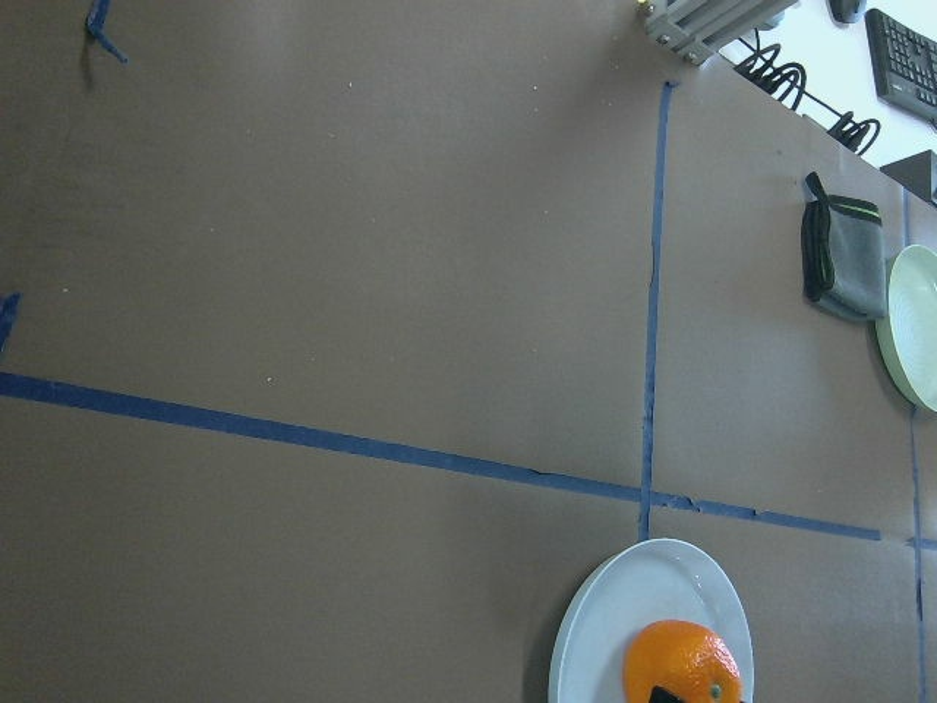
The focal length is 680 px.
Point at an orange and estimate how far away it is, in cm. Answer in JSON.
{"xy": [681, 658], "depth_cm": 43.0}
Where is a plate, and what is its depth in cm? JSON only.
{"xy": [905, 333], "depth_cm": 73.5}
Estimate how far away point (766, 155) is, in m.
0.647
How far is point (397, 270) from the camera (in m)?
0.409
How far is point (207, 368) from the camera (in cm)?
34.1
